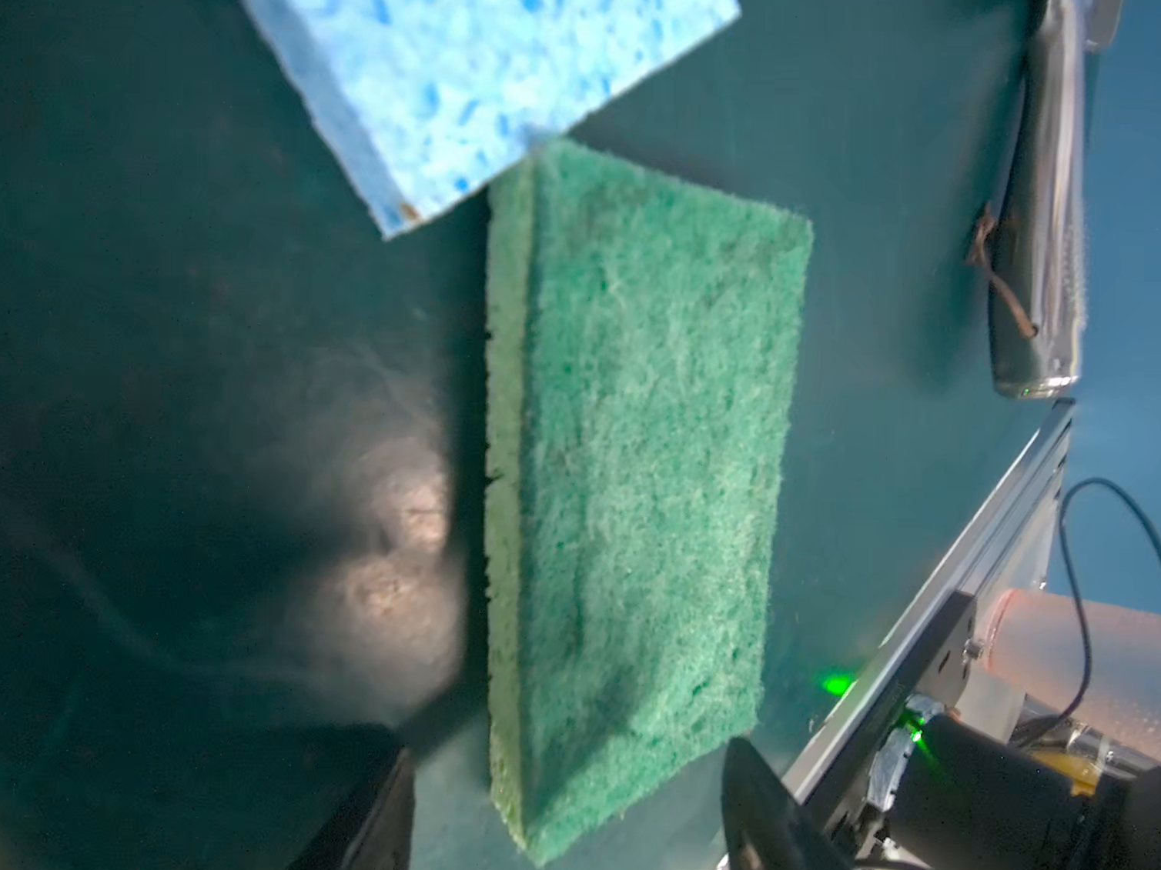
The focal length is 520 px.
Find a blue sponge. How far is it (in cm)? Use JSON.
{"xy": [446, 61], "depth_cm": 6.5}
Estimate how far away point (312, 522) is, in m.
0.080
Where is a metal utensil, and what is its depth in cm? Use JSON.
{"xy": [1042, 224], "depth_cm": 20.3}
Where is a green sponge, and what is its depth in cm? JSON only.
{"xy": [647, 275], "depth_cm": 8.8}
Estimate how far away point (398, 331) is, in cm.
8.2
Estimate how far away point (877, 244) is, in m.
0.169
